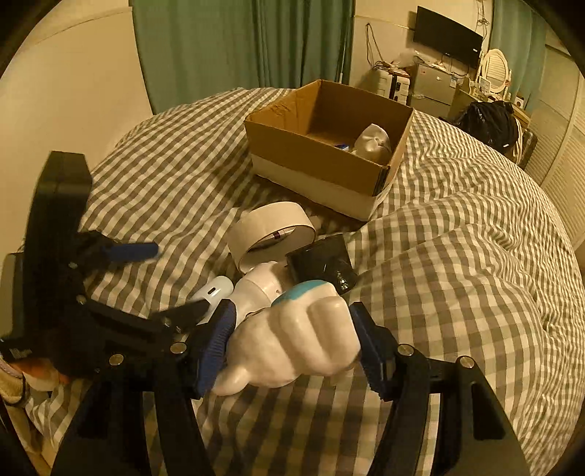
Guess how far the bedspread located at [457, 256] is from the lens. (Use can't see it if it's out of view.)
Approximately 16.0 centimeters
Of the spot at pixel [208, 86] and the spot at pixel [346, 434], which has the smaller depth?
The spot at pixel [346, 434]
